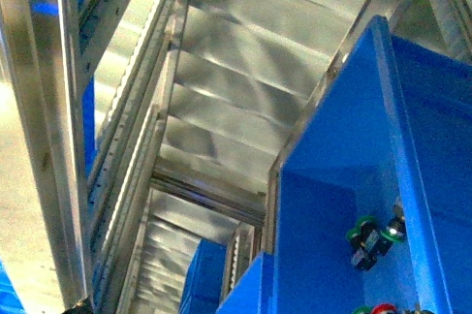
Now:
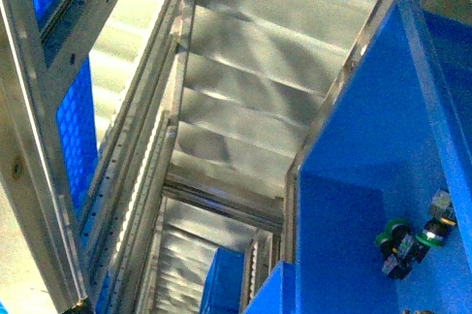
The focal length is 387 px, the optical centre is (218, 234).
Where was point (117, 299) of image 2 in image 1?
[105, 285]
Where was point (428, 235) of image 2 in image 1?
[391, 231]
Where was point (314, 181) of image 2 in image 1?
[294, 179]
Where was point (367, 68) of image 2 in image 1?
[345, 77]
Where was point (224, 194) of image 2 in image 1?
[209, 188]
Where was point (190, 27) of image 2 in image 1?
[182, 26]
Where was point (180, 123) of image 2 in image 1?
[169, 117]
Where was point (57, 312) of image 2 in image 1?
[60, 289]
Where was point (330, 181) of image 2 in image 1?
[308, 180]
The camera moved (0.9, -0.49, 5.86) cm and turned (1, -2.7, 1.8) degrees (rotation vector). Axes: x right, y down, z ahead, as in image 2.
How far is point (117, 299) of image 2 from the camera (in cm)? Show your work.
In image 1: (105, 285)
Lens distortion: small
Corrected for the turn = (105, 285) rotated by (-1, 2.7, -1.8) degrees = (126, 294)
Disparity in x = 126 - 117 = 9 px, too small to triangulate
Depth by eye ≈ 96.9 cm
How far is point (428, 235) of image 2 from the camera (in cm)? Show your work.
In image 1: (391, 231)
Lens distortion: small
Corrected for the turn = (391, 231) rotated by (-1, 2.7, -1.8) degrees = (413, 232)
Disparity in x = 413 - 428 = -15 px
Pixels from centre = 413 - 218 = 195 px
Depth = (focal length * move right - pixels from centre * move ahead) / disparity = (387 * 0.9 - 195 * 5.86) / (-15) = (348.3 - 1142.7) / (-15) = -794.4 / (-15) = 53.0 cm
